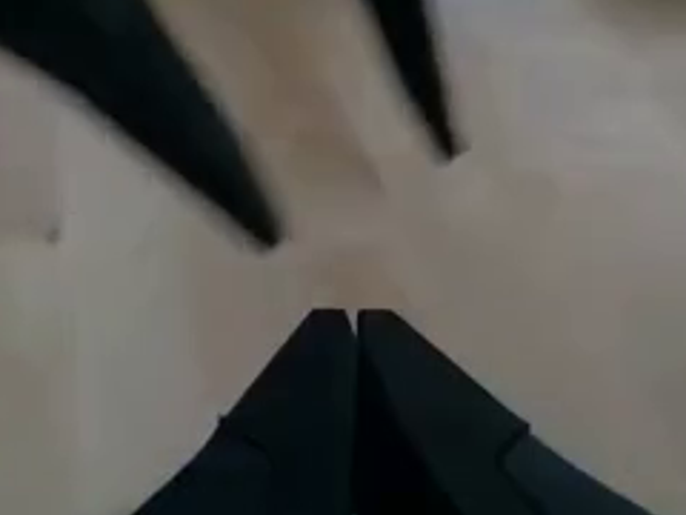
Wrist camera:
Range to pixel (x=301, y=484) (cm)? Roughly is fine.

7 centimeters

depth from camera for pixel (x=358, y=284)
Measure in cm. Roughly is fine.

34 centimeters

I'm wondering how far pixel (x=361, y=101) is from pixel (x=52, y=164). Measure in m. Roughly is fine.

0.14 meters

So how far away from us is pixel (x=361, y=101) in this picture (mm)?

427 millimeters

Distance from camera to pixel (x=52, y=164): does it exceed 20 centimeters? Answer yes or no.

Yes

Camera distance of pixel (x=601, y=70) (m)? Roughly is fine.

0.44 meters

